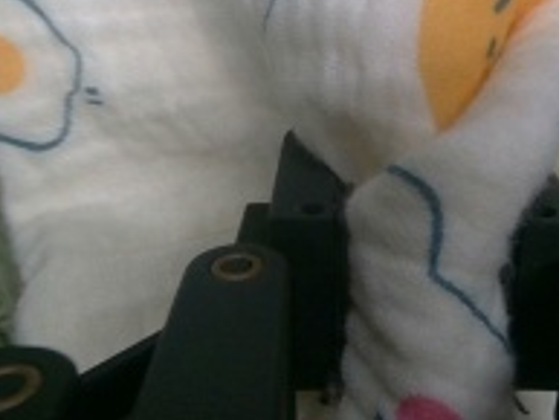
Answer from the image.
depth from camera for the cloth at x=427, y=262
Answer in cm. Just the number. 8.1
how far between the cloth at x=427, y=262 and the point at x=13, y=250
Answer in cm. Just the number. 7.1
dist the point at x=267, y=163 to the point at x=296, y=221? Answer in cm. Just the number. 2.4
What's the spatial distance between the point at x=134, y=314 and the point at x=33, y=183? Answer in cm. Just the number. 2.6
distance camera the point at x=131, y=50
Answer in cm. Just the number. 10.0
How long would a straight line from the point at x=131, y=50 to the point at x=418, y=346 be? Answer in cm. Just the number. 6.2
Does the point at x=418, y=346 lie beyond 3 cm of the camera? yes
